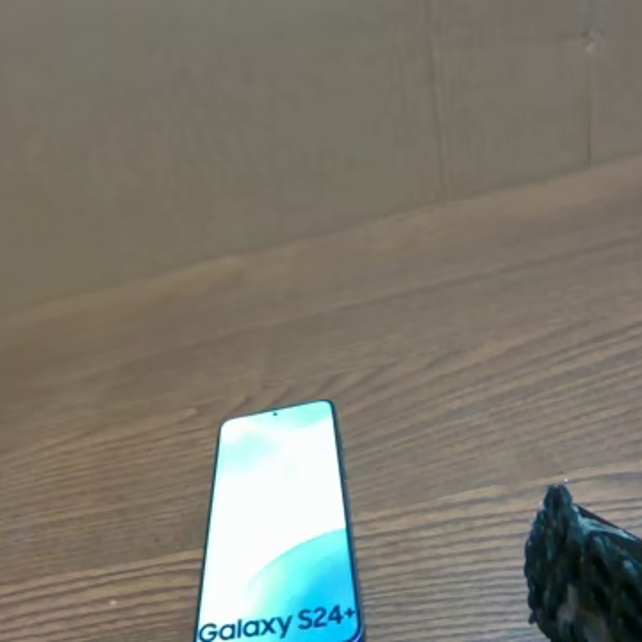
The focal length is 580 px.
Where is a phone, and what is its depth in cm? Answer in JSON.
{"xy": [280, 594], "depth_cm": 25.9}
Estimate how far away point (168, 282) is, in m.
0.613
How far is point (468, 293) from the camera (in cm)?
44.2
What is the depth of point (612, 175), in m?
0.551
